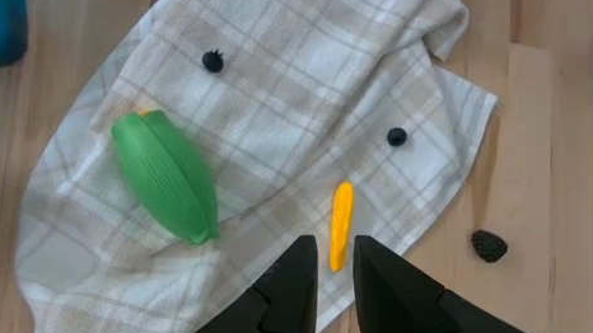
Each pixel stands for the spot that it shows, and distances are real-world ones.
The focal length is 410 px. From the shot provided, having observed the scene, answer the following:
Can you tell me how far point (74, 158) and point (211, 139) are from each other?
93 mm

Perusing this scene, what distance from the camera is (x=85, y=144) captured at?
27.5cm

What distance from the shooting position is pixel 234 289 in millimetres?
292

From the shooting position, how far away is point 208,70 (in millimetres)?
296

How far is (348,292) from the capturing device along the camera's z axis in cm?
30.2

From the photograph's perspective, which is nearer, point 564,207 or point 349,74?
point 349,74

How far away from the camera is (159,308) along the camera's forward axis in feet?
0.800

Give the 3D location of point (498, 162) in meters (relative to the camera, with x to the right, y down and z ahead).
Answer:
(0.174, -0.004, 0.352)

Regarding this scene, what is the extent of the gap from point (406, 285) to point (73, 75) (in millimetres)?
302

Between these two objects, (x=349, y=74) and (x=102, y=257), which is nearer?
(x=102, y=257)

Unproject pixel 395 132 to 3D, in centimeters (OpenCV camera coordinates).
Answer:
(7.8, -2.7, 32.8)

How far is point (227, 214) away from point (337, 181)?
9.0cm

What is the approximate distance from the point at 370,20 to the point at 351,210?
15.0 centimetres

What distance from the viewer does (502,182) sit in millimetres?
350

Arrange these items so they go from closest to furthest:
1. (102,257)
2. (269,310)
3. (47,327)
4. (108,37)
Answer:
(269,310) < (47,327) < (102,257) < (108,37)

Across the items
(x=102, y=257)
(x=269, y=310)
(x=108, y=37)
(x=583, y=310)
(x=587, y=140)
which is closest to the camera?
(x=269, y=310)

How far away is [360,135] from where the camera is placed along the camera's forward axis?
32.7 cm

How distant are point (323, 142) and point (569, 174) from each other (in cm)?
23.1

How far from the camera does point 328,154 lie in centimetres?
31.7

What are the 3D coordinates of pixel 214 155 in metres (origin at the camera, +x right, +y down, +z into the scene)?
(-0.056, -0.007, 0.285)

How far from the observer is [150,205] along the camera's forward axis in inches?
9.78

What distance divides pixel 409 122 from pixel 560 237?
0.562 feet

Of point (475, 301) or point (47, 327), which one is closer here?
point (47, 327)
